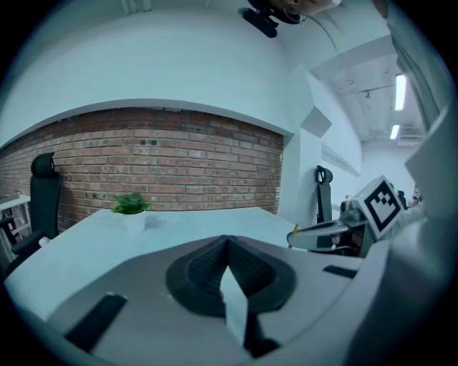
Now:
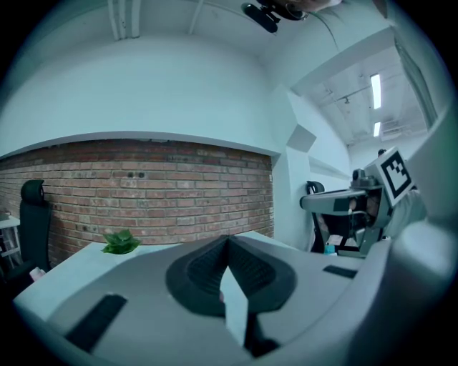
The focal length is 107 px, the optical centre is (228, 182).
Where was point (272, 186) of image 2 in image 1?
[281, 166]
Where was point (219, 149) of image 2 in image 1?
[232, 122]
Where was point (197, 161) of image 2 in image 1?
[209, 132]
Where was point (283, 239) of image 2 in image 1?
[285, 220]
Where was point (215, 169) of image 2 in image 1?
[227, 142]
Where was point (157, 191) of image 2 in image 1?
[168, 159]
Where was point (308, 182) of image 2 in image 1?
[318, 167]
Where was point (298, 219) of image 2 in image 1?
[303, 202]
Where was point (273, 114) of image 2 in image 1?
[290, 93]
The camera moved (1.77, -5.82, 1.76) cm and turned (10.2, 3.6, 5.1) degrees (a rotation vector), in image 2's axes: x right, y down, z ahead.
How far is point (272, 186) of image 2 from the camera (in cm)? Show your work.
Match in image 1: (281, 166)
Lens distortion: small
Without the rotation = (281, 166) rotated by (-10.2, -3.6, -5.1) degrees = (271, 181)
Disparity in y = 181 - 186 = -5 px, too small to triangulate
Estimated depth ≈ 98.5 cm
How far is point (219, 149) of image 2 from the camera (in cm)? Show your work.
Match in image 1: (232, 122)
Lens distortion: too large to triangulate
Estimated depth ≈ 78.9 cm
